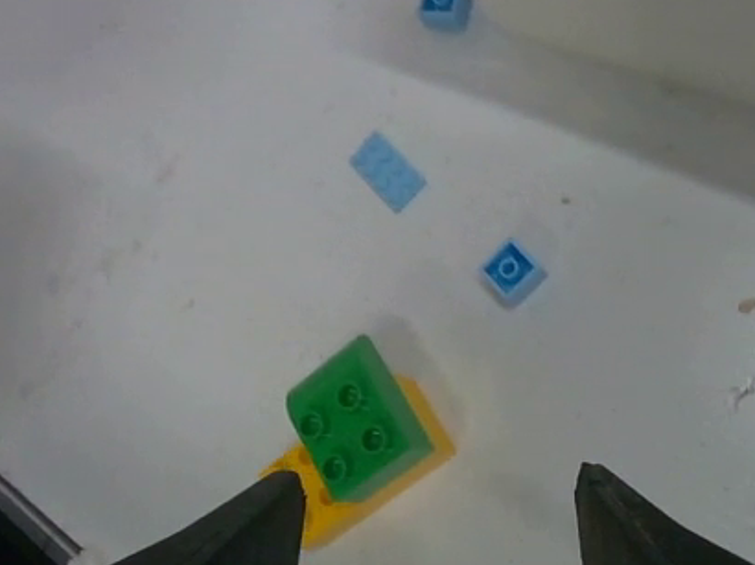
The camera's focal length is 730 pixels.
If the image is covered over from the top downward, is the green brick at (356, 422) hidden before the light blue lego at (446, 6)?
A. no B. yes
A
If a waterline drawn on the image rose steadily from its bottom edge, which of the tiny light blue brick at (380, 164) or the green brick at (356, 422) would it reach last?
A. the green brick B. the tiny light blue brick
B
